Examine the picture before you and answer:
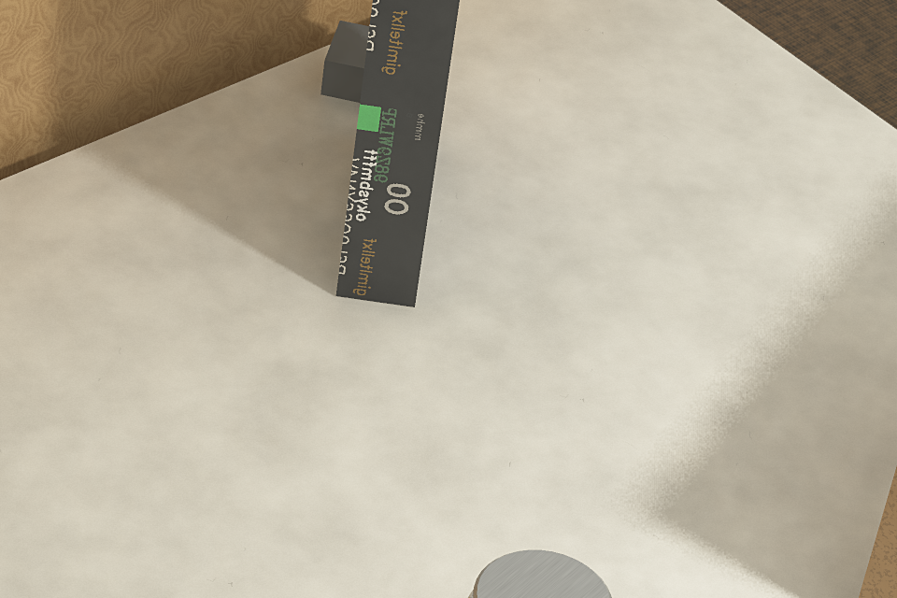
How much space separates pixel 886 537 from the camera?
73.09 inches

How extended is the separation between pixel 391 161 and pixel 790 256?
32.3 centimetres

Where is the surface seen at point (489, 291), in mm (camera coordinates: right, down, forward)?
(27, -5, 2108)

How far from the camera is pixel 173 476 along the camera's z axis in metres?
1.940

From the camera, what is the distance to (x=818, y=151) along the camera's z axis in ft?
7.438

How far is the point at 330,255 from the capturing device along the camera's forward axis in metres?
2.116

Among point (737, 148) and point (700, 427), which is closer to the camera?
point (700, 427)

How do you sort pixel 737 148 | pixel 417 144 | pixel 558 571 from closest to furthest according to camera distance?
pixel 558 571, pixel 417 144, pixel 737 148

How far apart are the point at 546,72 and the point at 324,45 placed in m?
0.168

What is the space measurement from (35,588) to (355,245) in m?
0.338

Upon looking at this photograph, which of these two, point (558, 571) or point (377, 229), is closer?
point (558, 571)

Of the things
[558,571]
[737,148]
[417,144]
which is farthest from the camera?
[737,148]

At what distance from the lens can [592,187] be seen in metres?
2.205

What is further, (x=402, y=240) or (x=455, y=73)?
(x=455, y=73)

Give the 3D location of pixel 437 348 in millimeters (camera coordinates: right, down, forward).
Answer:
(-7, 32, 2057)

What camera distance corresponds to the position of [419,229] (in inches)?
80.40

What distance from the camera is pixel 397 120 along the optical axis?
6.518 ft

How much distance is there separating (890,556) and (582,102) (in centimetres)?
53.5

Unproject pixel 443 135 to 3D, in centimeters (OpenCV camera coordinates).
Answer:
(-0.4, -11.5, 223.0)

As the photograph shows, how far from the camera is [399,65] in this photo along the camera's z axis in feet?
6.428

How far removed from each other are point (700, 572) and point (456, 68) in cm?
51.4

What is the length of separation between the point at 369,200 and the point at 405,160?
0.041 metres

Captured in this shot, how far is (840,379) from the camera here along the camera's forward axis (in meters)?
2.081
